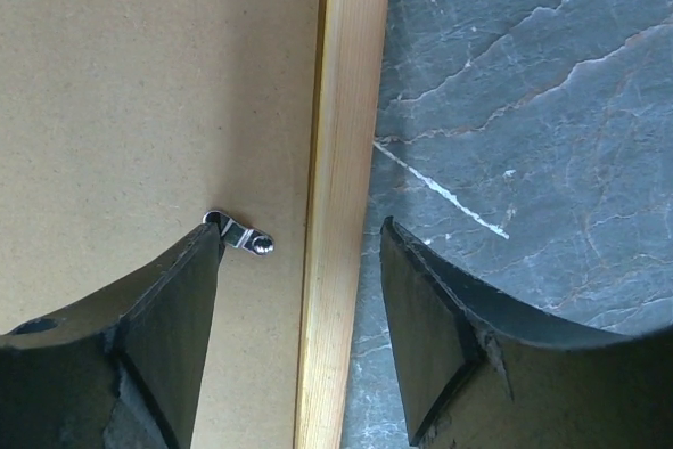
### my fingertips and the small metal clip @ (247,238), less than 2 in apart? Reply YES or NO.
YES

